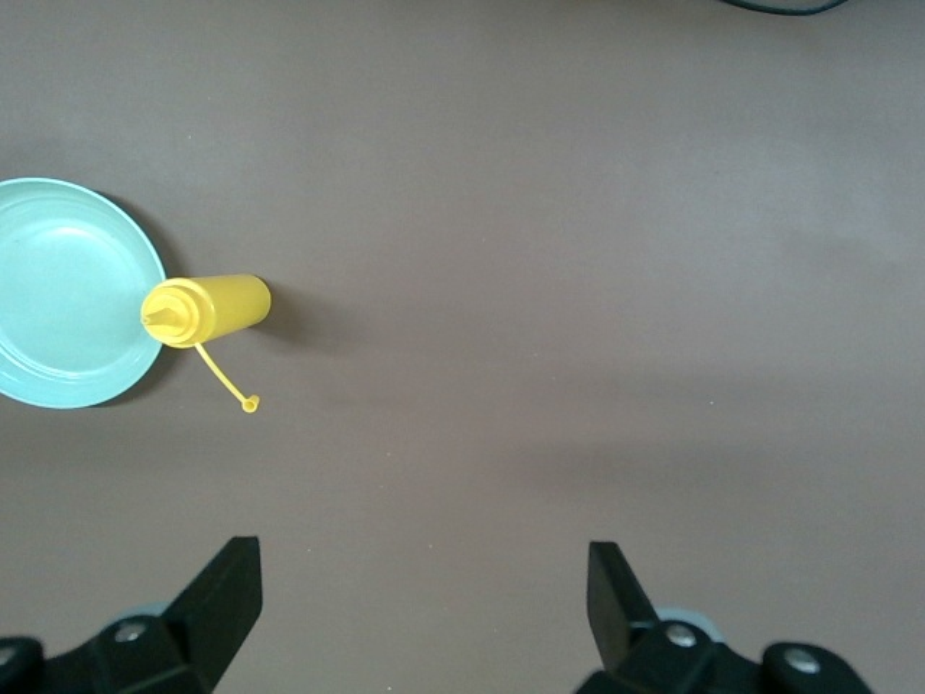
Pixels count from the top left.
(1) Along the gripper's axis, how far is the yellow squeeze bottle ahead of the jaws?
(1) 8.3 inches
(2) 1.8 inches
(3) 3.9 inches
Solution: 1
(2) Vertical offset of the yellow squeeze bottle w.r.t. gripper axis, gripper frame.
(1) 2.4 inches down
(2) 2.4 inches up
Solution: 2
(3) In the photo, does the yellow squeeze bottle appear to the left of the hand?
(1) No
(2) Yes
Solution: 2
